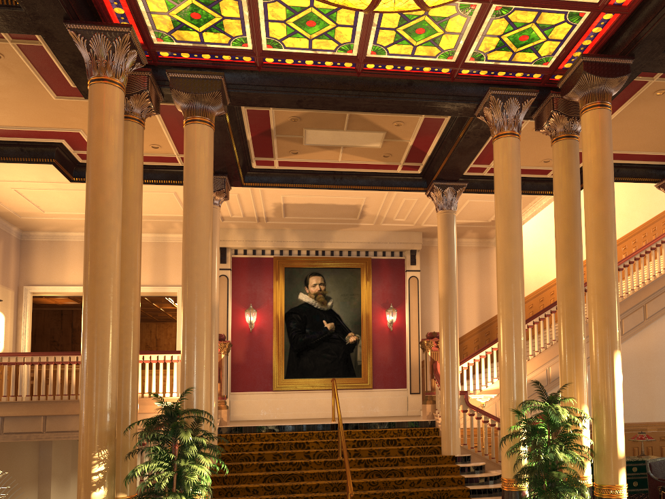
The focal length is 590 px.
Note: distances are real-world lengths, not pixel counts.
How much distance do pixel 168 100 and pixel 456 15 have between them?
3.80m

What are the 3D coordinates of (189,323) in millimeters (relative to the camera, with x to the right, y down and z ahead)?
(-1666, 881, 7069)

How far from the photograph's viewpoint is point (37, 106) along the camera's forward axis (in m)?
9.24

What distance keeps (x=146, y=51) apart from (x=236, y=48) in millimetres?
1087

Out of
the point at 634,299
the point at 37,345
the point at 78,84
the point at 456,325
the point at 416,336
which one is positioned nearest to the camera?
the point at 78,84

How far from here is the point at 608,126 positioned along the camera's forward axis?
23.4 ft

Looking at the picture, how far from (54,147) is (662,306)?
12071 millimetres

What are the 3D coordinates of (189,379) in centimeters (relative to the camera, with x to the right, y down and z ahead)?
(-165, 151, 691)

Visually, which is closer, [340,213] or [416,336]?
[340,213]

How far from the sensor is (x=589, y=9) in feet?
22.3

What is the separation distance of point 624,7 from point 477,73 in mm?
1903

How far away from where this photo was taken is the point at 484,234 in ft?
52.0

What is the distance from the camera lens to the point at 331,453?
10.0 m

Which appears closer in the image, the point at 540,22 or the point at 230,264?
the point at 540,22

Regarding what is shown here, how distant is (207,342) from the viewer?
23.2 ft

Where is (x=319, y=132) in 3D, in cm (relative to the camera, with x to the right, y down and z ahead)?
(-22, -181, 989)

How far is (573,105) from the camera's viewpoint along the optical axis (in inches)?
313

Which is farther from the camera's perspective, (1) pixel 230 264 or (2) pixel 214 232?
(1) pixel 230 264

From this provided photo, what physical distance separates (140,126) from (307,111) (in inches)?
97.9

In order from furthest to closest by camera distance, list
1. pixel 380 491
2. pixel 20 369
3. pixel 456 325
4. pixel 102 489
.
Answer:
1. pixel 20 369
2. pixel 456 325
3. pixel 380 491
4. pixel 102 489

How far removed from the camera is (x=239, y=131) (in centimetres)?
976

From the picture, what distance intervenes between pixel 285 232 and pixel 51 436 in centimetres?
709

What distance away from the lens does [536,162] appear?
36.0 ft
